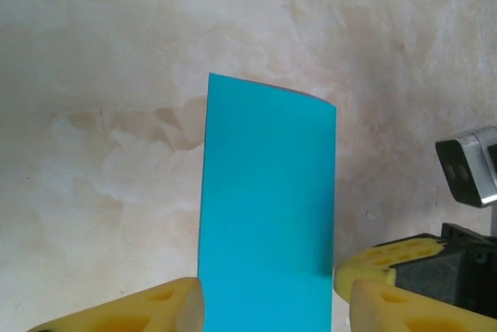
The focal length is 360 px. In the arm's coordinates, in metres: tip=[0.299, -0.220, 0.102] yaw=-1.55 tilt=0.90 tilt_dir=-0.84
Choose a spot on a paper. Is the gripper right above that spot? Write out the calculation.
Paper: pixel (267, 228)
Going straight down, the gripper lands at: (140, 254)
Error right in the picture ≈ 0.074 m
Error up in the picture ≈ 0.007 m
Picture right, in the arm's axes = (cos(yaw), sin(yaw)) = (cos(-1.55), sin(-1.55)) = (0.021, -1.000)
Picture up, in the arm's axes = (-sin(yaw), cos(yaw)) = (1.000, 0.021)
Move = error right × picture right + error up × picture up = 0.074 × (0.021, -1.000) + 0.007 × (1.000, 0.021) = (0.009, -0.074) m
New position = tip + move = (0.299, -0.220) + (0.009, -0.074) = (0.308, -0.294) m
Distance to move = √(0.009² + (-0.074)²) = 0.075 m
Lined up (within 0.02 m)? 0.075 ≥ 0.02, so no
